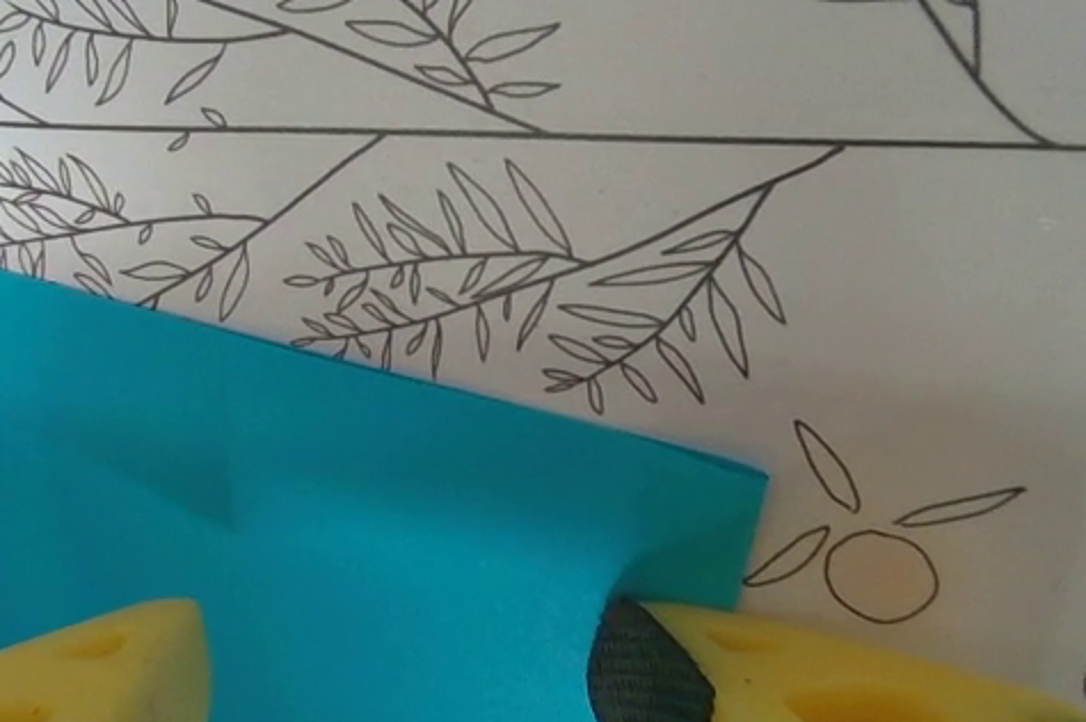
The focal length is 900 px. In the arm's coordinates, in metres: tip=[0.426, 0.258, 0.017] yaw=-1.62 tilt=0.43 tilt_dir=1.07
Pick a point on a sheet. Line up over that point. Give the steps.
Sheet: pixel (360, 547)
Where the gripper would land: (441, 605)
Error right in the picture: about -0.009 m
Error up in the picture: about 0.006 m
Picture right, in the arm's axes = (cos(yaw), sin(yaw)) = (cos(-1.62), sin(-1.62)) = (-0.049, -0.999)
Picture up, in the arm's axes = (-sin(yaw), cos(yaw)) = (0.999, -0.049)
Move = error right * picture right + error up * picture up = -0.009 * (-0.049, -0.999) + 0.006 * (0.999, -0.049) = (0.006, 0.009) m
New position = tip + move = (0.426, 0.258) + (0.006, 0.009) = (0.432, 0.267) m
Length of the move = sqrt(0.006^2 + 0.009^2) = 0.011 m
Lined up before the move (within 0.02 m)? 0.011 < 0.02, so yes
